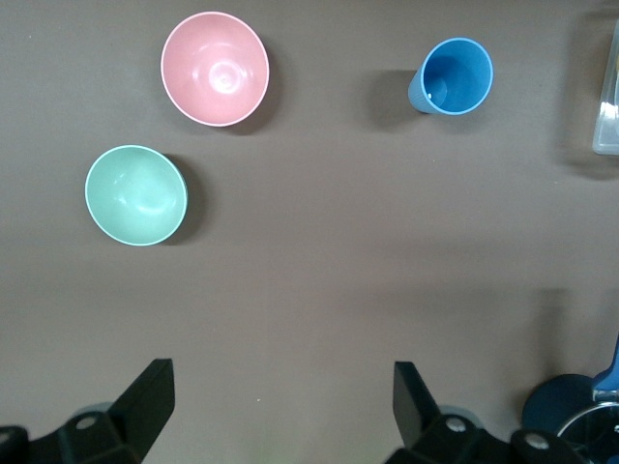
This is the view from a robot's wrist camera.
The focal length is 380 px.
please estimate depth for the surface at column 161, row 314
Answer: In this image, the depth of the surface at column 161, row 314 is roughly 0.589 meters.
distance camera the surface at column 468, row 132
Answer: The depth at the surface at column 468, row 132 is 0.537 meters.
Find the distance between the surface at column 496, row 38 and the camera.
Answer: The distance between the camera and the surface at column 496, row 38 comes out to 0.511 meters.
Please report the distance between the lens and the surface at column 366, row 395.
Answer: The depth of the surface at column 366, row 395 is 0.625 meters.
